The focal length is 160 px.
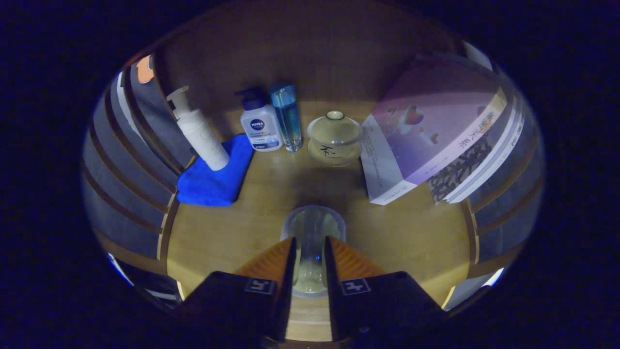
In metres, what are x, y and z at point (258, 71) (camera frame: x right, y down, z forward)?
(-0.082, -0.184, 0.169)

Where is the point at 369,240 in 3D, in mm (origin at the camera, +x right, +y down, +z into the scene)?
(72, 90, 186)

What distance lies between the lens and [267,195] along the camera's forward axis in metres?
0.234

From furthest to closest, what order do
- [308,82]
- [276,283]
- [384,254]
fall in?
[308,82], [384,254], [276,283]

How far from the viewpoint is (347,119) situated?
0.225 meters

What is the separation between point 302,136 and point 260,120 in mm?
94

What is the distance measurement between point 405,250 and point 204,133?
0.352 meters

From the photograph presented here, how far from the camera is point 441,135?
0.111 meters

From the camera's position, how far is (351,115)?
0.820 feet

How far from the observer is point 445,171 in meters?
0.175

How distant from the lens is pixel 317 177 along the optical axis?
0.250 m

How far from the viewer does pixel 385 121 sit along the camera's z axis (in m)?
0.201

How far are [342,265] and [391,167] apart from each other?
0.144m

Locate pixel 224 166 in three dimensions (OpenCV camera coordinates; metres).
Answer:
(-0.159, -0.029, 0.249)

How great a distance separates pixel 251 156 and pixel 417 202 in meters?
0.302

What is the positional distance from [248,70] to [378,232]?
1.071 feet

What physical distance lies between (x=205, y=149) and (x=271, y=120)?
12.1 centimetres

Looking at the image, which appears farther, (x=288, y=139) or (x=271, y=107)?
(x=288, y=139)

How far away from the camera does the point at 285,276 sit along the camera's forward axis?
0.078 metres

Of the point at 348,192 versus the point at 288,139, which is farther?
the point at 288,139

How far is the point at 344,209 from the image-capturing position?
0.705 feet

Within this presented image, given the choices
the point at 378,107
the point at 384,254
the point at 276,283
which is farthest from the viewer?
the point at 378,107

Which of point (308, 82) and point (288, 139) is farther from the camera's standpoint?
point (288, 139)
